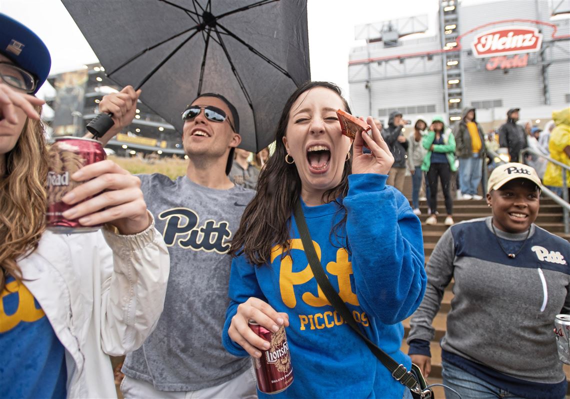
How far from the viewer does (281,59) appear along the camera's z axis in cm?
220

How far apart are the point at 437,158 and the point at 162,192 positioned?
20.1 ft

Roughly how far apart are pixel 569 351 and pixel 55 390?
101 inches

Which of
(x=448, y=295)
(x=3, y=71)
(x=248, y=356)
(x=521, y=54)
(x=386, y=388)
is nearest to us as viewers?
(x=3, y=71)

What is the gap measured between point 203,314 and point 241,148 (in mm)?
1470

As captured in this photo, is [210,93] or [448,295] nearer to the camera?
[210,93]

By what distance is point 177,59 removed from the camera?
8.15 feet

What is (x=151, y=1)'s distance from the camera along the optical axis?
2203 mm

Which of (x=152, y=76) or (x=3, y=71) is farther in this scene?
(x=152, y=76)

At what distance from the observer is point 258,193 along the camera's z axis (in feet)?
6.31

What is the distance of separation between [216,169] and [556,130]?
628 centimetres

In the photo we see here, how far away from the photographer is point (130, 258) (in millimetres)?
1077

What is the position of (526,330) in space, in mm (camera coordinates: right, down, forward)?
(1598, 866, 2090)

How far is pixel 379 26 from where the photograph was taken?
30500 mm

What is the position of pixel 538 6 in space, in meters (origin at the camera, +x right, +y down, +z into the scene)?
(20.00, -15.20, 24.88)

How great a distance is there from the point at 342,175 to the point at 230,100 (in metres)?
1.34

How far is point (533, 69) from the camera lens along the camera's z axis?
24.7 meters

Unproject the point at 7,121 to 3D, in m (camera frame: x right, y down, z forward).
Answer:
(-0.78, -0.22, 0.89)

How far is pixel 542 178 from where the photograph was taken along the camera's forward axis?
830 centimetres

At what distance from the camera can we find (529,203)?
7.48ft

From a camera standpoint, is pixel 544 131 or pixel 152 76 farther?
pixel 544 131

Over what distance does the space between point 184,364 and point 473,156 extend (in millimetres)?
7896

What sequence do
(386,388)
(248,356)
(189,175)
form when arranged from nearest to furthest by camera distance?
(386,388) → (248,356) → (189,175)
